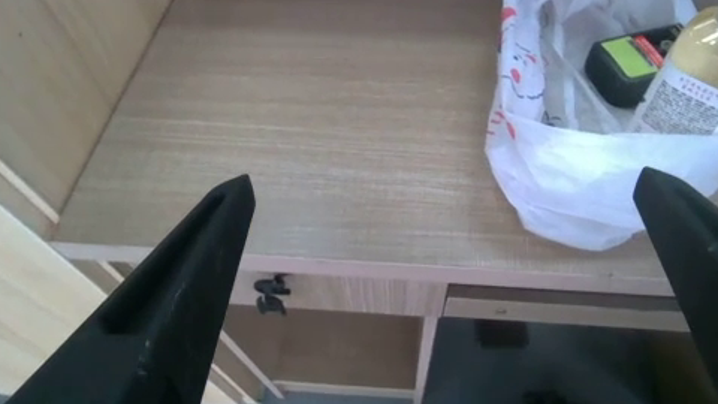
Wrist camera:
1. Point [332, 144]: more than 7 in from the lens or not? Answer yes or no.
yes
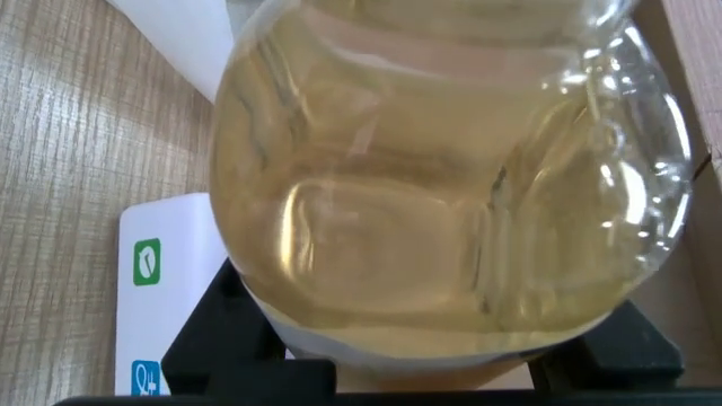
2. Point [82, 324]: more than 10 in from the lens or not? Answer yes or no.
no
